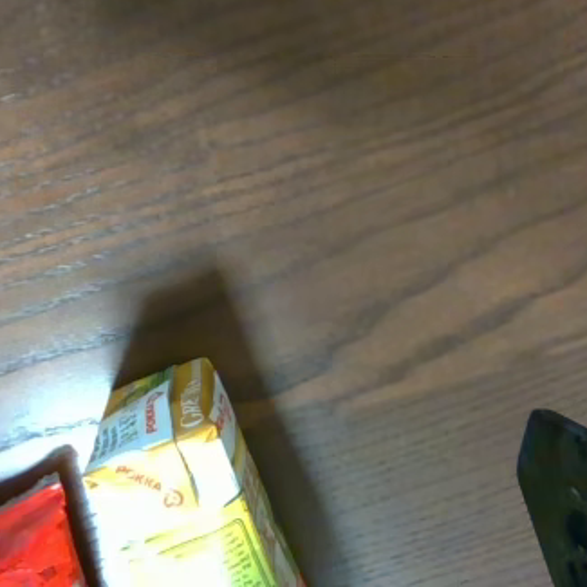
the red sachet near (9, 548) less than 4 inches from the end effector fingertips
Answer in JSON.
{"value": false}

